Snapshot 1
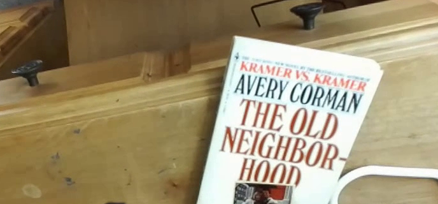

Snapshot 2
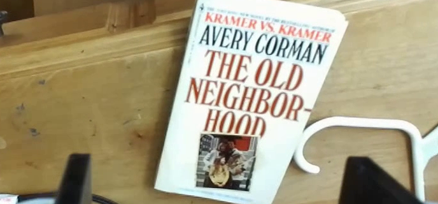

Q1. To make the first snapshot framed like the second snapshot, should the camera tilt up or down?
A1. down

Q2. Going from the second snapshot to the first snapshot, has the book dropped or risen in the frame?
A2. dropped

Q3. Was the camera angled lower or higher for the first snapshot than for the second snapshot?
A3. higher

